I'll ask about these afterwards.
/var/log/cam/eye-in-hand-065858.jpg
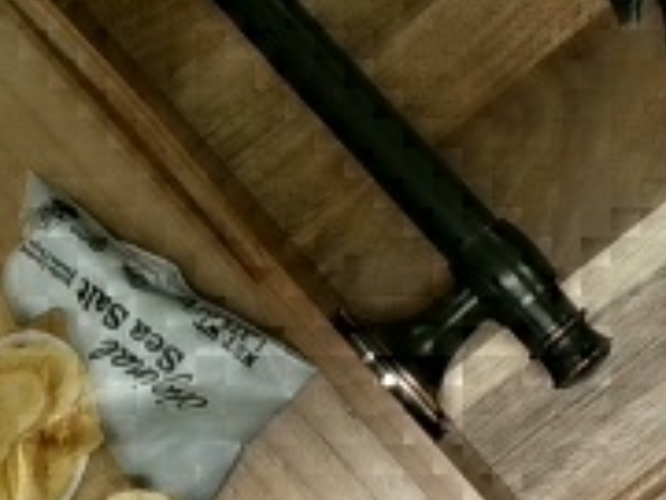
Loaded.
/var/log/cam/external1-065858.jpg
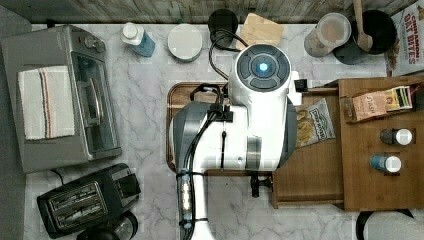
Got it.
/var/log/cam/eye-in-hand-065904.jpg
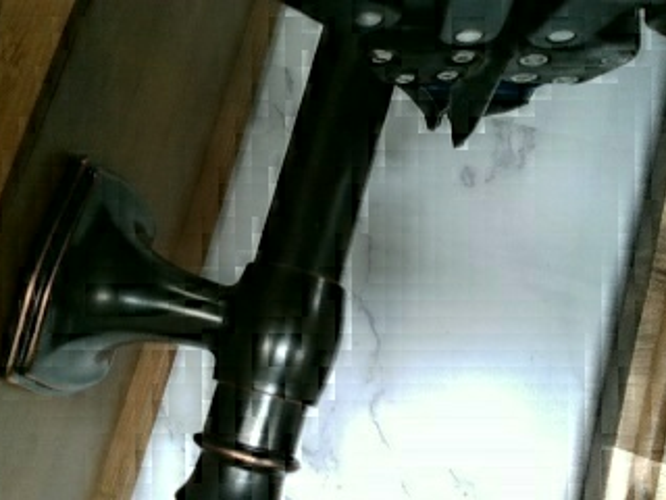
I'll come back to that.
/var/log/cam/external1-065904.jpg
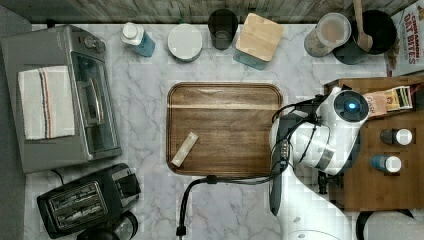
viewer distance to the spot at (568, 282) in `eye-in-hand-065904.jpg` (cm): 23
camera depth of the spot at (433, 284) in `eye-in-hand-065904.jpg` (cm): 23
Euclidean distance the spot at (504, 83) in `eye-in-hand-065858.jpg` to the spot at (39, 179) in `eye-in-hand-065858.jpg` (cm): 18
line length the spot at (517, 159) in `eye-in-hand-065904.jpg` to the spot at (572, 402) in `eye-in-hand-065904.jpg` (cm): 9
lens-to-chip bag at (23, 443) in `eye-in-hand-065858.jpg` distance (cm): 38
